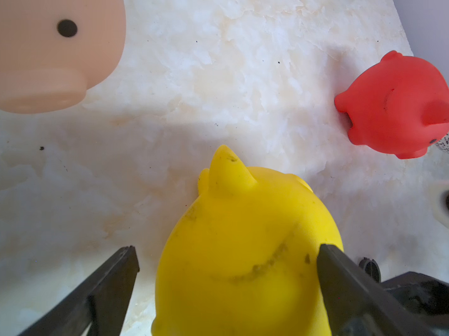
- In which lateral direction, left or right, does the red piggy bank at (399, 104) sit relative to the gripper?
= right
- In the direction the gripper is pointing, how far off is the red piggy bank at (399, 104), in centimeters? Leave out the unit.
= 17
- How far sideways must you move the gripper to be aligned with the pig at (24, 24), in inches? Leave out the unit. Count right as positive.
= -3
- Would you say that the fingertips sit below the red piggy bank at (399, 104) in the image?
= yes
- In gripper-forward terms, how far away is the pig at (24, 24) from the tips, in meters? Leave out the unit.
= 0.03
